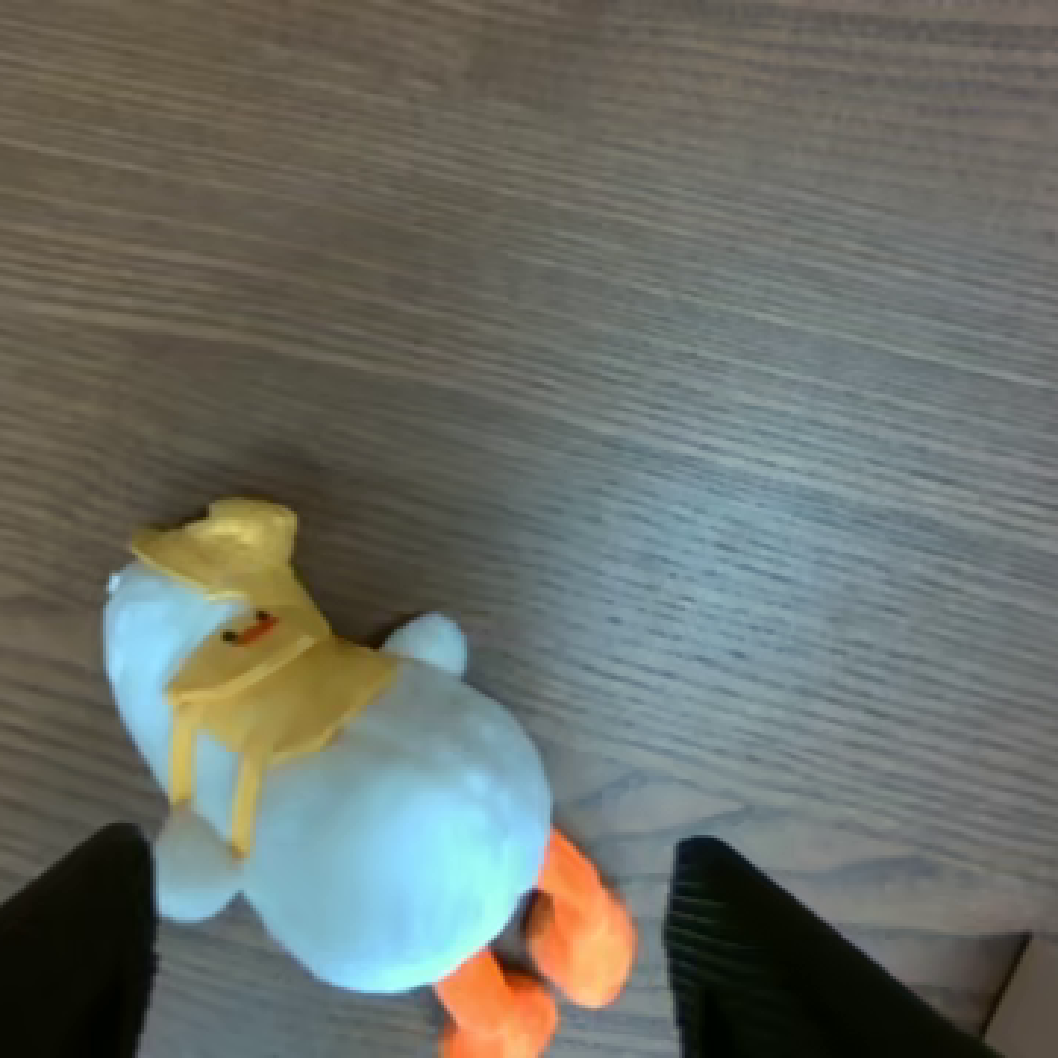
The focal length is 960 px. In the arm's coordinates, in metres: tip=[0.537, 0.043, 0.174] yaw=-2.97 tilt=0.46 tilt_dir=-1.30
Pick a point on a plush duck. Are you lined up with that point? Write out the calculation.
Plush duck: at (345, 768)
Where the gripper would land: (438, 681)
Gap right in the image ≈ -0.019 m
Gap up in the image ≈ -0.017 m
Image right, in the arm's axes = (cos(yaw), sin(yaw)) = (cos(-2.97), sin(-2.97)) = (-0.985, -0.171)
Image up, in the arm's axes = (-sin(yaw), cos(yaw)) = (0.171, -0.985)
Move = gap right * image right + gap up * image up = -0.019 * (-0.985, -0.171) + (-0.017) * (0.171, -0.985) = (0.016, 0.020) m
Goal = tip + move = (0.537, 0.043) + (0.016, 0.020) = (0.553, 0.063) m
Length of the move = sqrt(0.016^2 + 0.020^2) = 0.026 m
Lined up (within 0.02 m)? 0.026 >= 0.02, so no
